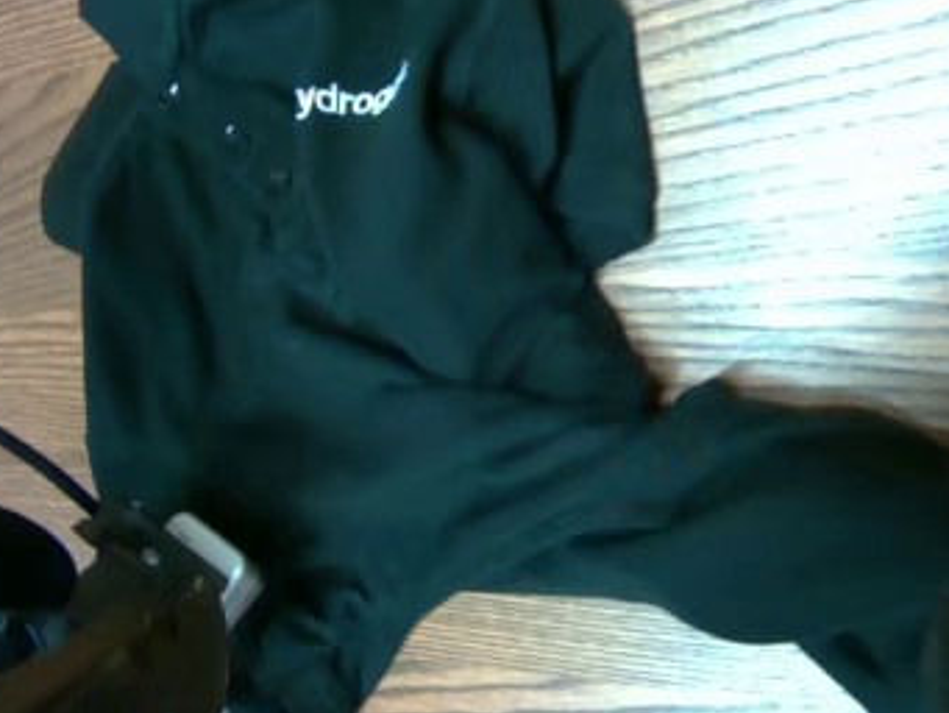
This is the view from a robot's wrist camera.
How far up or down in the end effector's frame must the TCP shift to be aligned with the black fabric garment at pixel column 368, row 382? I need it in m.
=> Down 0.117 metres
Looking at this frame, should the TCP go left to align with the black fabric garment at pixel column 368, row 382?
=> Yes
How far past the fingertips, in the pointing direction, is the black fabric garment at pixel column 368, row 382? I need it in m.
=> 0.255 metres
